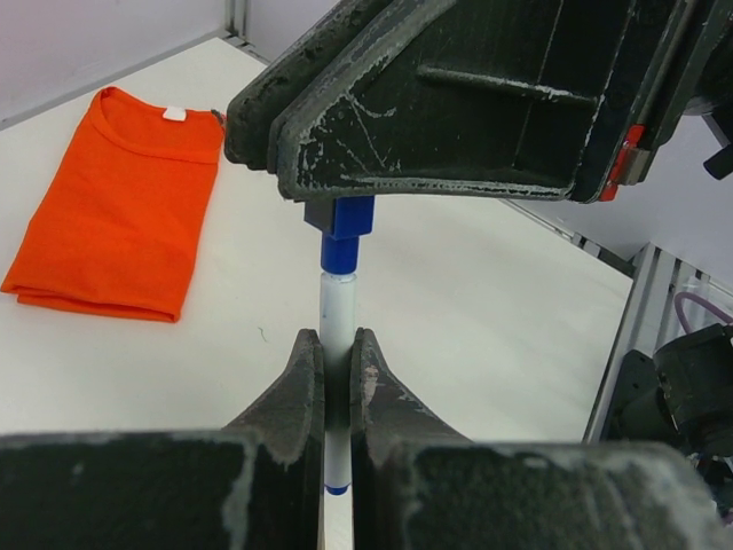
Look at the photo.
What's the camera depth reading for the spot at (288, 375)? Reply in plain English. Looks like 0.105 metres.
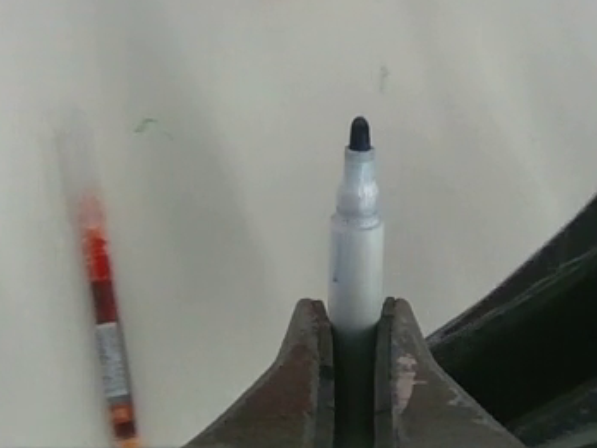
What's the camera depth reading for the spot at (115, 294)? Reply in plain English. Looks like 0.322 metres.
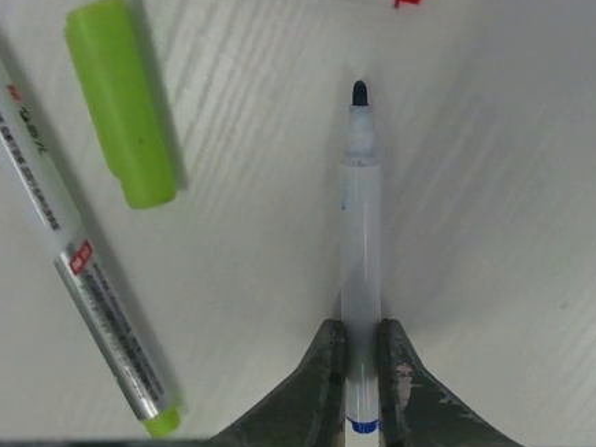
What's the camera depth reading for the spot at (269, 322)? Reply in plain English. Looks like 0.150 metres.
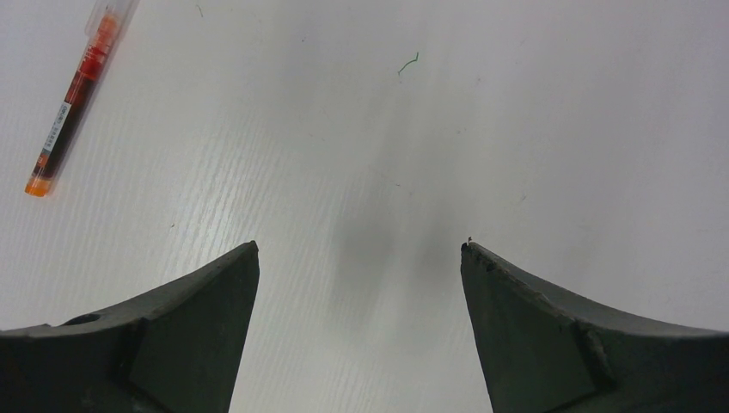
What's the camera depth reading for the spot at (586, 144)? Reply in plain English. Looks like 0.222 metres.
